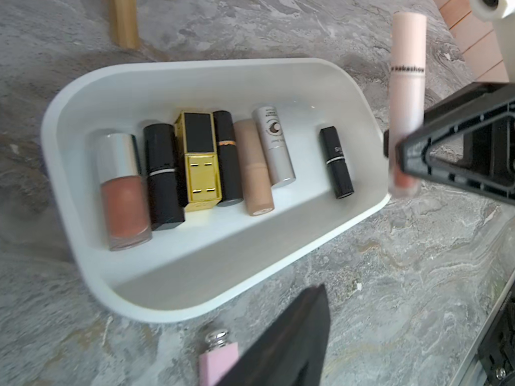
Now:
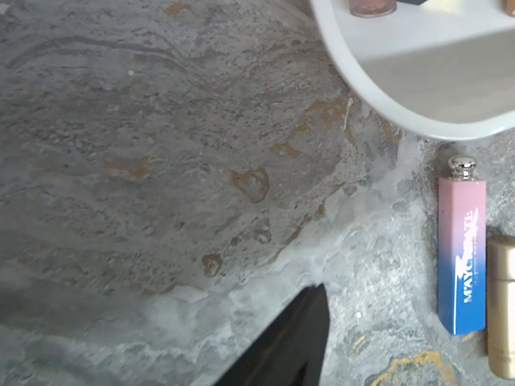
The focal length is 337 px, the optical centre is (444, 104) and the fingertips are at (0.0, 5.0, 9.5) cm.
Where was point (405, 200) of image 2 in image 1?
out of view
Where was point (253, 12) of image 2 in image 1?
[10, 275]
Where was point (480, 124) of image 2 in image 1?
[223, 295]
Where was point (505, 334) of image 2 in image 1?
out of view
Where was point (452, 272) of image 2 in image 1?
out of view
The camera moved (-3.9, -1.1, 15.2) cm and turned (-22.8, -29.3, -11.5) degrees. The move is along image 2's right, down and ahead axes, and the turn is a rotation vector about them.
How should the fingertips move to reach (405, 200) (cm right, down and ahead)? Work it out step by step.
In image 1: out of view, so can't triangulate
Depth by eye ≈ 17.3 cm
Right of the camera ≈ -2.0 cm
Down from the camera ≈ 4.6 cm
Offset = (right, down, depth) − fingertips = (-2.0, 4.6, 17.3) − (0.0, 5.0, 9.5) = (-2.0, -0.4, 7.8) cm
Between the fingers? no
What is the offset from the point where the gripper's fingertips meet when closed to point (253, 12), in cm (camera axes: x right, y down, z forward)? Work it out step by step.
In image 1: (10, 275)
Lens distortion: small, but non-square pixels can throw off triangulation
Depth by eye ≈ 15.1 cm
Right of the camera ≈ -8.5 cm
Down from the camera ≈ -3.9 cm
Offset = (right, down, depth) − fingertips = (-8.5, -3.9, 15.1) − (0.0, 5.0, 9.5) = (-8.5, -8.9, 5.6) cm
Between the fingers? no
